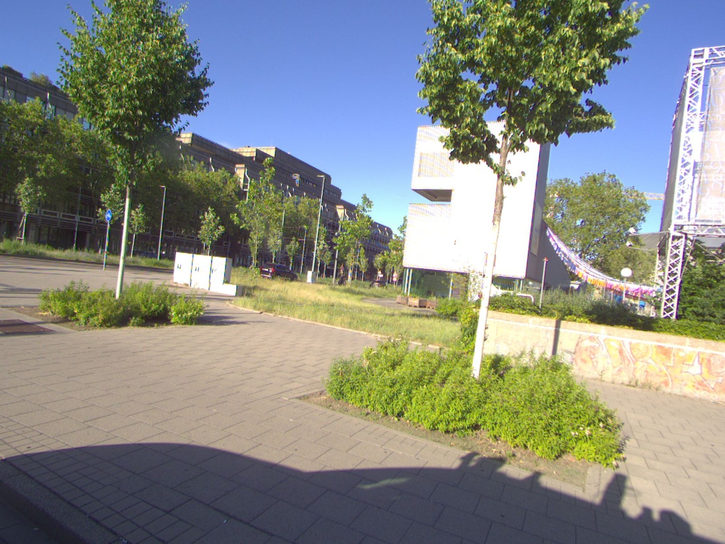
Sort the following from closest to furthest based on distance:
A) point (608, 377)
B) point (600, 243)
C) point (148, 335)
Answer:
point (148, 335)
point (608, 377)
point (600, 243)

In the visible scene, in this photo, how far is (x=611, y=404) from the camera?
20.3 ft

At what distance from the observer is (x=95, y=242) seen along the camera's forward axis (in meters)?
63.4

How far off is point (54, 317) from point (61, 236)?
75137 mm

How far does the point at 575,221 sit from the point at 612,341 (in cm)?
7682

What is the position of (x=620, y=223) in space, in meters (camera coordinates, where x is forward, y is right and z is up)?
(62.64, 35.96, 6.47)

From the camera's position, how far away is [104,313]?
7.43m

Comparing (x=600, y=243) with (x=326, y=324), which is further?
(x=600, y=243)

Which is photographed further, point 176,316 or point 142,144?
point 142,144

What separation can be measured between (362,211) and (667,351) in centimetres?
3167

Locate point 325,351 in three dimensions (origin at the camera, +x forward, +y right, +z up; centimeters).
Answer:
(755, -64, -130)

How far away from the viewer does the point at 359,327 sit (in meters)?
10.9

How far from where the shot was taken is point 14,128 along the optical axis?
173 feet

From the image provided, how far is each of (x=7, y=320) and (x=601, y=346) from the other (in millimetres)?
10132

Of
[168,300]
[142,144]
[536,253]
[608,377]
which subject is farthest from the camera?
[536,253]

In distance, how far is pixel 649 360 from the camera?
24.8 feet

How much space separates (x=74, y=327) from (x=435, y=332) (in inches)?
315

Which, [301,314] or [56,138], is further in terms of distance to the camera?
[56,138]

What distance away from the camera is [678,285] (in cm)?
1509

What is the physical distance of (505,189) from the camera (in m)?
5.38

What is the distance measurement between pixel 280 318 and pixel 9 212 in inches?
2555

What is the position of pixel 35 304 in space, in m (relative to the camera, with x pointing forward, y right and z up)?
(9.23, -6.79, -0.66)

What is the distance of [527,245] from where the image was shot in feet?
103
